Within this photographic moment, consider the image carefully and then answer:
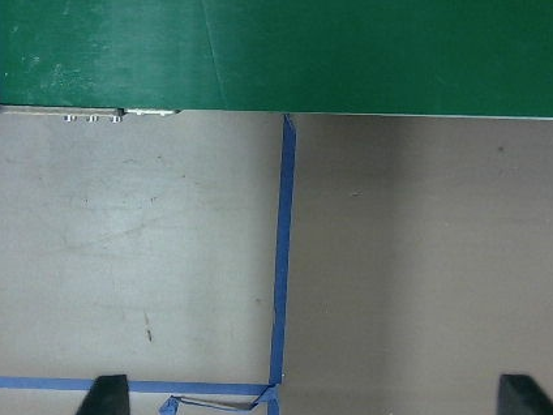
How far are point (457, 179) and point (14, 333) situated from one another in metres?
0.365

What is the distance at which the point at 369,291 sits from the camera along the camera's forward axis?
483 mm

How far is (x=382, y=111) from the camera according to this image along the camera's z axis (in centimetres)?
37.4

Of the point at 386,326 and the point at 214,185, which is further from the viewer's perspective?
the point at 386,326

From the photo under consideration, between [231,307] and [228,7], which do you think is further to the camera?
[231,307]

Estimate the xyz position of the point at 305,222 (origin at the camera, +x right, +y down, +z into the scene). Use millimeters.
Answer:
(23, 11, 467)

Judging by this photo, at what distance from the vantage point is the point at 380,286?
1.582ft

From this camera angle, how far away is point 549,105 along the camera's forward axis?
1.239ft

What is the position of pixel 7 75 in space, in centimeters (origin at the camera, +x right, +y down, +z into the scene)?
(-16.4, -8.1, 36.3)

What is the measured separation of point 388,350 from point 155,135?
9.90 inches

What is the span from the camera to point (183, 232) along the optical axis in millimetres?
466

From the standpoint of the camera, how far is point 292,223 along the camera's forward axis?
0.467 m

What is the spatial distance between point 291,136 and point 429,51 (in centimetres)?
12.4

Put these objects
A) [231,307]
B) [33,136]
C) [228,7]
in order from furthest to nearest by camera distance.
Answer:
[231,307], [33,136], [228,7]

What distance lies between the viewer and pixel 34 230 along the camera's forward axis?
1.514 feet

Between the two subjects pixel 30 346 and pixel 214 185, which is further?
pixel 30 346

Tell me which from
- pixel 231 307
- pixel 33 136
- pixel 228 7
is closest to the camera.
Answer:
pixel 228 7

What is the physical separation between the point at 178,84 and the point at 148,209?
0.126 meters

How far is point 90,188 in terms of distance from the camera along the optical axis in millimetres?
454

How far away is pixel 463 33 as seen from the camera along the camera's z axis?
1.198ft

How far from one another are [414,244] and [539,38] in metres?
0.179

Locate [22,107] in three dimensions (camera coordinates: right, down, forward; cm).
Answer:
(-15.6, -6.1, 36.7)

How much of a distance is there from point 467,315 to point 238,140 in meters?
0.230
